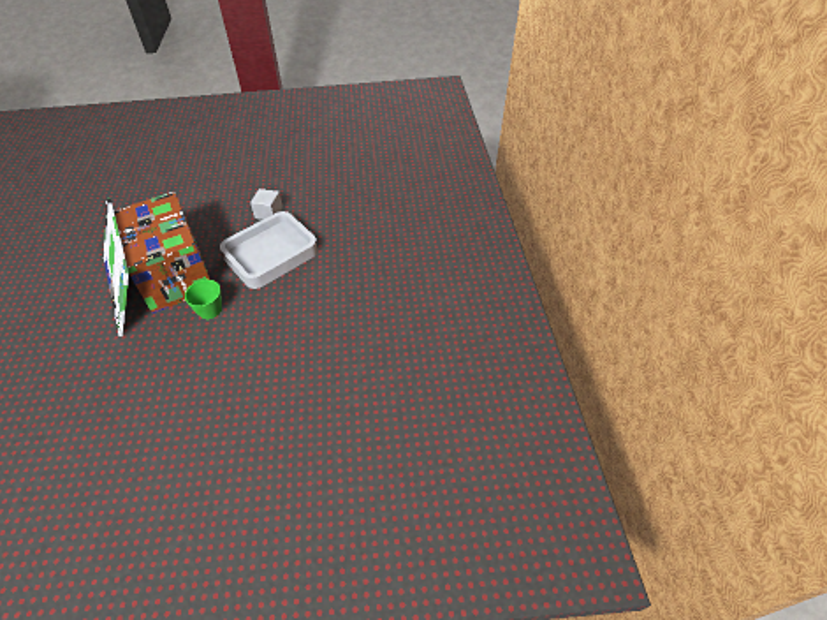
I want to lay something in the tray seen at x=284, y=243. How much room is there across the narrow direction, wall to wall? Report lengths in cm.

8.8

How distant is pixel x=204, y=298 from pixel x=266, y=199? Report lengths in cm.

20.0

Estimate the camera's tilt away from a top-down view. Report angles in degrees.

38

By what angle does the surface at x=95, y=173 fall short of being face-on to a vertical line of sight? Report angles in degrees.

0

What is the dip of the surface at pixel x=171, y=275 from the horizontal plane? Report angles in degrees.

90

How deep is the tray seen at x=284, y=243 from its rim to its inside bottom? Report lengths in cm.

1.6

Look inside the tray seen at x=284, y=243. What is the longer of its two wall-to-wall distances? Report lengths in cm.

11.2

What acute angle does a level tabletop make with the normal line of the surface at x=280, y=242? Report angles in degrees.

90

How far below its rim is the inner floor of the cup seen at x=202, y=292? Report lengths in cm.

3.3

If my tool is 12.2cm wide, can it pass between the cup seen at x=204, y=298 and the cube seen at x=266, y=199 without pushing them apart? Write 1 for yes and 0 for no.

1

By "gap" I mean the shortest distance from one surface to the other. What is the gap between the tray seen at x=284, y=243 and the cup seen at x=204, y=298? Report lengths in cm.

4.1

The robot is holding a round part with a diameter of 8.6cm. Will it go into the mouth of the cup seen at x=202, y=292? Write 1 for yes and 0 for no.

0

